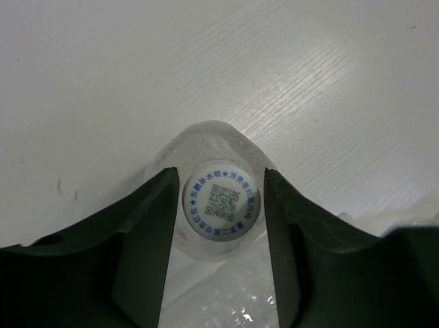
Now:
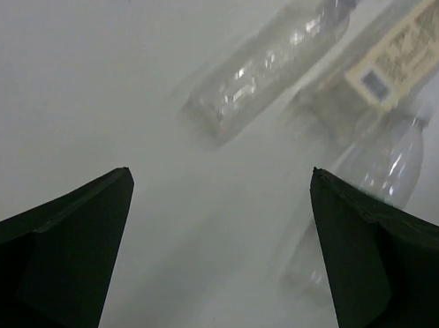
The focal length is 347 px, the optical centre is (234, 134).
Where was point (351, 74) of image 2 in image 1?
out of view
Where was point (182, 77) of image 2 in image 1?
hidden
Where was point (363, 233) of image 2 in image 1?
on the gripper
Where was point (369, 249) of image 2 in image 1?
on the gripper
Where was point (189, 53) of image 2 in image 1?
hidden
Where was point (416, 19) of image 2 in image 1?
hidden
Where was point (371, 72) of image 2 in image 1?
out of view
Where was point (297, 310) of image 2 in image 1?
out of view
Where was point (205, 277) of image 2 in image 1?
out of view
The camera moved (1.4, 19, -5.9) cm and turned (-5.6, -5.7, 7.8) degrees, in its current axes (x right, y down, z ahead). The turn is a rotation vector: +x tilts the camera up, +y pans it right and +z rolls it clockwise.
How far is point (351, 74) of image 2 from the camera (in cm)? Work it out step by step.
Match in image 1: out of view, so can't triangulate
Depth by eye ~ 31.0 cm
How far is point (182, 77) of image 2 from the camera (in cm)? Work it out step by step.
Match in image 1: hidden, so can't triangulate
Depth by eye ~ 38.0 cm
